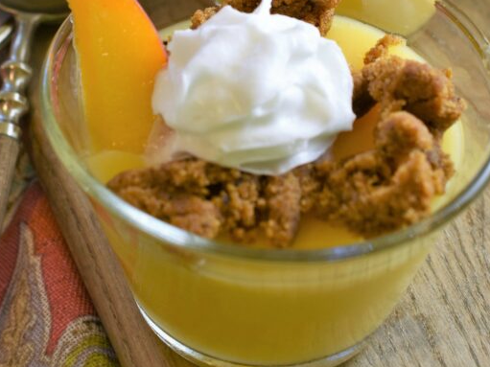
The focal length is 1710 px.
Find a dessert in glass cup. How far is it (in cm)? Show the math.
Location: (268, 141)
Endpoints: (68, 23), (432, 235)
Size in the image = √((432 − 68)² + (235 − 23)²) = 421 px
Actual size ≈ 8.1 cm
Distance from the camera = focal length × actual size / size in the image = 1710 × 8.1 / 421 = 32.9 cm
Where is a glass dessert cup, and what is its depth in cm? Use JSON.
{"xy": [280, 282], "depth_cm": 31.2}
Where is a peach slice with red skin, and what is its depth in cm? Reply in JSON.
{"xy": [112, 53], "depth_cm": 34.1}
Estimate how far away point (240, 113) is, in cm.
32.0
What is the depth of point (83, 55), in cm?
34.1
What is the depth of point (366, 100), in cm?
33.8
